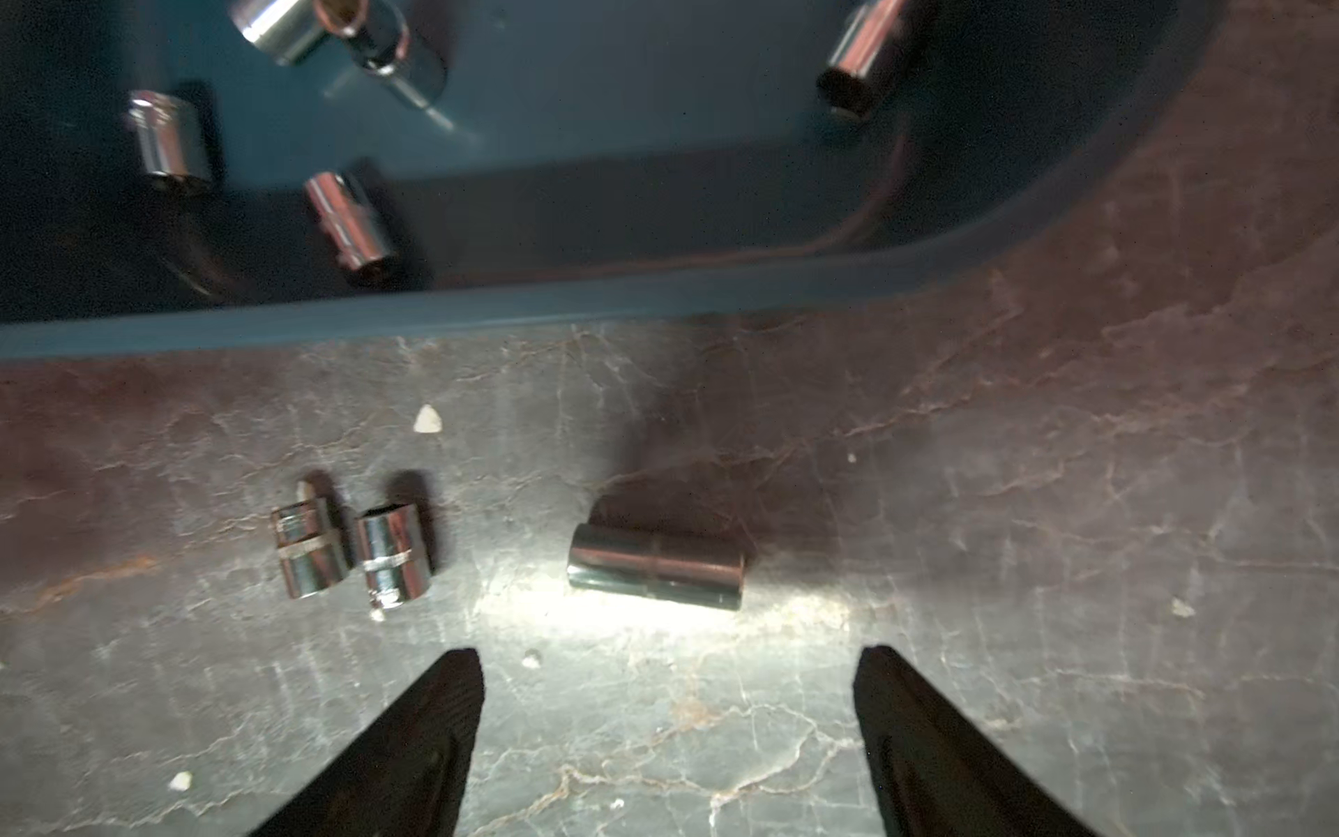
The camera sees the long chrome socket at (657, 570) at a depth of 132 millimeters.
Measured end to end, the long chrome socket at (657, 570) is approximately 50 millimeters.
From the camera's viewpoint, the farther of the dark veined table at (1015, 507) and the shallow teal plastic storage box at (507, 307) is the dark veined table.
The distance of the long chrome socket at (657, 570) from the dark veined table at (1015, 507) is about 100 millimeters.
